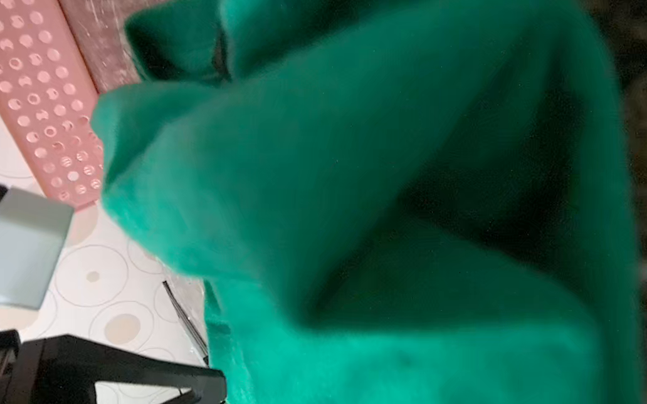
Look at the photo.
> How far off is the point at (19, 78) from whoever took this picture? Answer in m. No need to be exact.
approx. 0.41 metres
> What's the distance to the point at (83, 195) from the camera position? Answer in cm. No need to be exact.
approx. 46 centimetres
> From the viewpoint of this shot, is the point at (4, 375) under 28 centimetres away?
yes
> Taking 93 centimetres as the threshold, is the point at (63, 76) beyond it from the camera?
no
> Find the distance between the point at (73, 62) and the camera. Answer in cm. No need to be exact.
approx. 43 centimetres
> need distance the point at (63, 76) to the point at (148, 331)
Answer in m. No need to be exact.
approx. 0.51 metres
